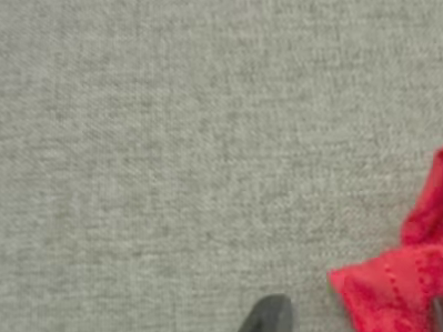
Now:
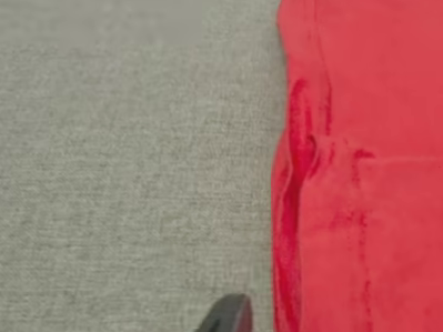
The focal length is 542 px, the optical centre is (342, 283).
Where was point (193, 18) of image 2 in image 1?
out of view
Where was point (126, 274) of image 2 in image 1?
[228, 292]
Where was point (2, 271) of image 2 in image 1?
[49, 302]
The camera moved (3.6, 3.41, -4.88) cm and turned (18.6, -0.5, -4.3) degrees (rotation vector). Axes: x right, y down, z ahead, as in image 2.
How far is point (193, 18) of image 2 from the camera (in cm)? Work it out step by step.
Same point in image 1: out of view, so can't triangulate
Estimated depth: about 23.6 cm
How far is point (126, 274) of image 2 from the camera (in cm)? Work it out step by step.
Same point in image 1: (228, 292)
Lens distortion: small
With the camera's turn undone = (228, 292) rotated by (-18.6, 0.5, 4.3) degrees = (219, 466)
Disparity in y = 466 - 274 = 192 px
Pixels from centre = 466 - 283 = 183 px
Depth = (focal length * move down - pixels from centre * move ahead) / disparity = (542 * 3.41 - 183 * (-4.88)) / 192 = (1848.22 - (-893.04)) / 192 = 2741.26 / 192 = 14.3 cm
